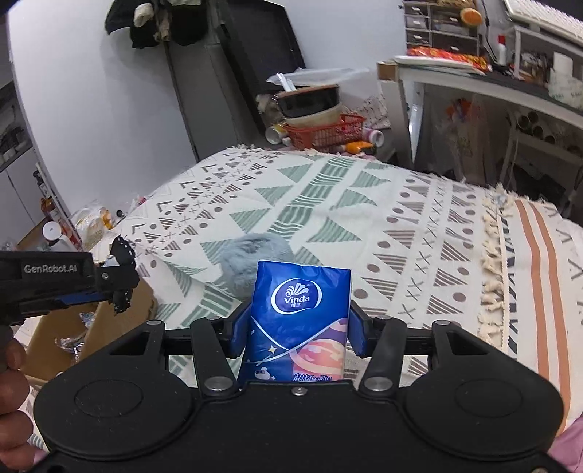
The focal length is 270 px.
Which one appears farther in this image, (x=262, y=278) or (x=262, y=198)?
(x=262, y=198)

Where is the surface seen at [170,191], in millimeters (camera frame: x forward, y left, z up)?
(615, 320, 118)

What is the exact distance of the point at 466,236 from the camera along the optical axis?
0.363 m

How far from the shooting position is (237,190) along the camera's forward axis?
1.828 feet

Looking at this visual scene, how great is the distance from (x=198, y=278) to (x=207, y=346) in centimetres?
31.4

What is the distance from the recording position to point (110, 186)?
4.022 ft

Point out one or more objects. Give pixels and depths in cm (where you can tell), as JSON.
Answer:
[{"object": "fluffy ball", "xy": [251, 255]}, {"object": "box", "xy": [128, 320], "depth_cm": 27.6}, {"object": "blue Vinda tissue pack", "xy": [297, 317], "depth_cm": 11.6}]

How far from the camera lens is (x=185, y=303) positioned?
1.161 ft

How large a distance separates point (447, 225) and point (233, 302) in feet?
1.103

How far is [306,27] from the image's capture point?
0.816 m

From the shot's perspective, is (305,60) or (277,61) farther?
(305,60)

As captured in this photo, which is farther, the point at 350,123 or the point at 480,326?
the point at 350,123

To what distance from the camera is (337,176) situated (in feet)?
1.766

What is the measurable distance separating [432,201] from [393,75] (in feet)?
0.832

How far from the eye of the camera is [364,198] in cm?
45.3

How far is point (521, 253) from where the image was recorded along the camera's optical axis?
0.305m

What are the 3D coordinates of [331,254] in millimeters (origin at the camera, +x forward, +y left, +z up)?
(370, -44, -20)

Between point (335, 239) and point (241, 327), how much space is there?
301 millimetres
